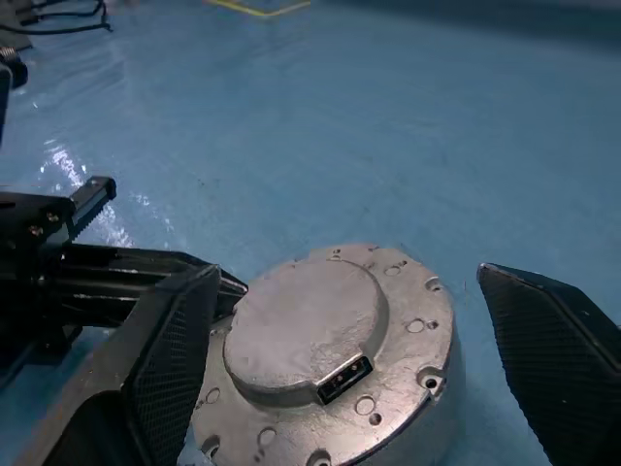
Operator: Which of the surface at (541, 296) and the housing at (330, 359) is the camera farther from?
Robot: the housing at (330, 359)
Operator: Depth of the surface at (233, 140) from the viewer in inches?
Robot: 12.1 in
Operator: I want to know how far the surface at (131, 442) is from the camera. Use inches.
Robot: 2.4 in
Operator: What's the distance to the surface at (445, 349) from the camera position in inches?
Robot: 4.2 in
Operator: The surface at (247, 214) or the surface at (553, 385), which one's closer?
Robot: the surface at (553, 385)
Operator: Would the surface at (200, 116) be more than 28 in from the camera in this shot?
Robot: no
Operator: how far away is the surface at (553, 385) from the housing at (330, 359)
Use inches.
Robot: 2.1 in
